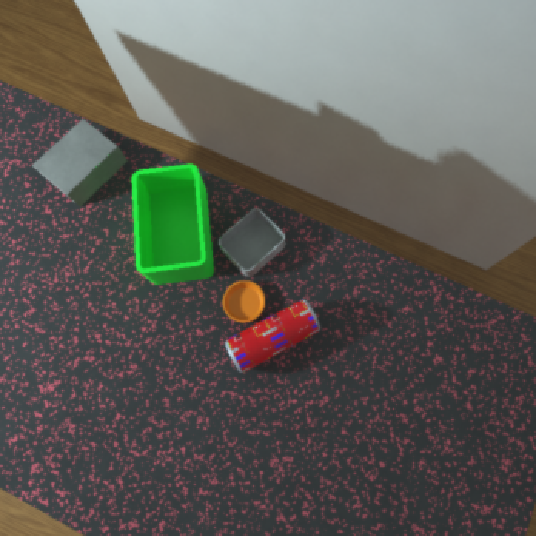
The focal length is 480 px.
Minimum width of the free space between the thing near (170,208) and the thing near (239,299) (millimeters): 37
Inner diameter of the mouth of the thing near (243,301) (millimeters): 59
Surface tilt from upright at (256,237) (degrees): 90
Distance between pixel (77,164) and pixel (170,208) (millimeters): 157
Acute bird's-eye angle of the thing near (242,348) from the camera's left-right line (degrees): 27
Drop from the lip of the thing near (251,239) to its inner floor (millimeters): 33
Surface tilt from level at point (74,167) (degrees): 0
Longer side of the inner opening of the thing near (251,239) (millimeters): 82
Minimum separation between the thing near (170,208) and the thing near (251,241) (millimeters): 15
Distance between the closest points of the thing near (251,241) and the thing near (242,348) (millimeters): 76
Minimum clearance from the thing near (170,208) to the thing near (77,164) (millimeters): 69
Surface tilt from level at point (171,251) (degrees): 0
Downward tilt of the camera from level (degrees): 74
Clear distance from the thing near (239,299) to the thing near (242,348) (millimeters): 12
